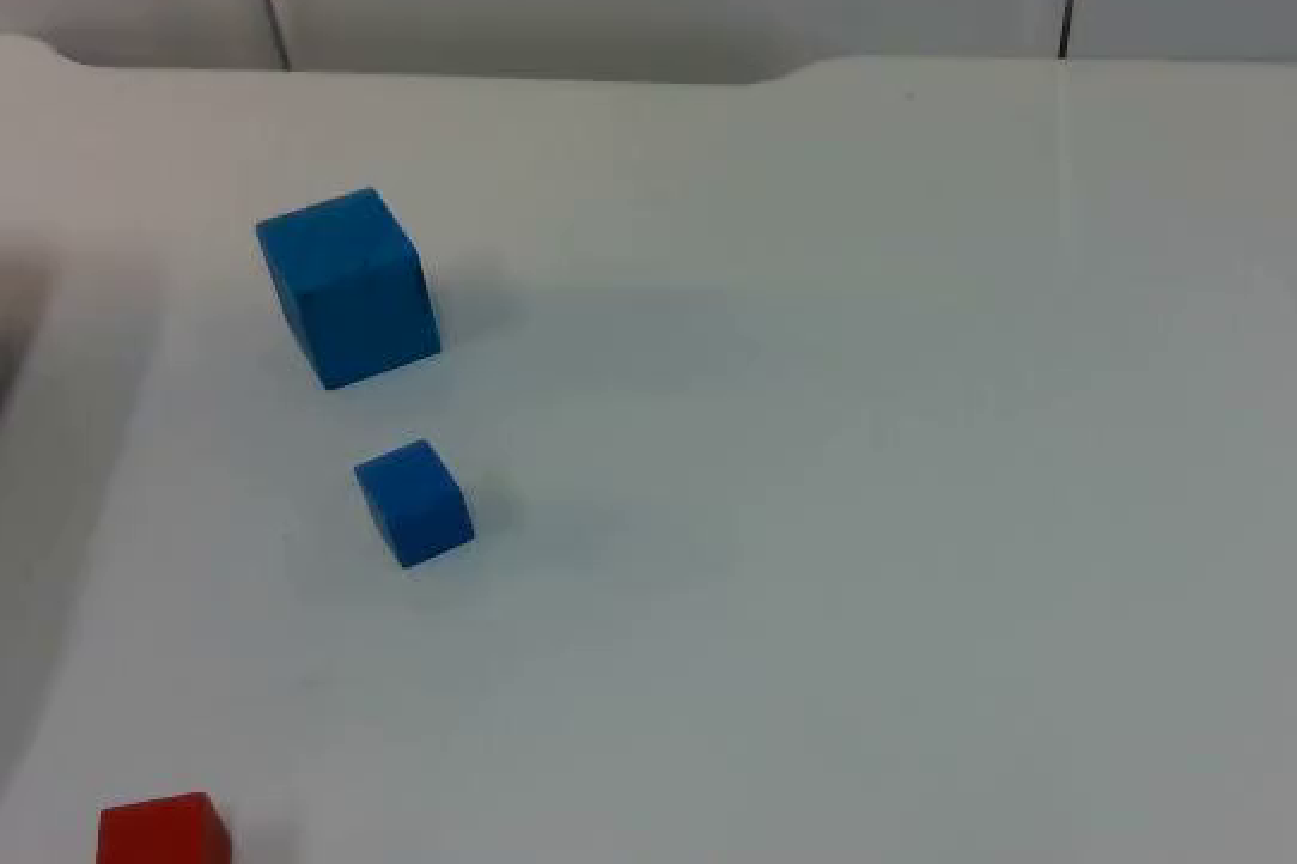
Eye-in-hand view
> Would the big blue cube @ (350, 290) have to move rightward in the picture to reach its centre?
Yes.
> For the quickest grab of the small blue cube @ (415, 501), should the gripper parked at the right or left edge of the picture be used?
Left.
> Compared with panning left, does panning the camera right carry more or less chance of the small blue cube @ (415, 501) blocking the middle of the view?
Less.
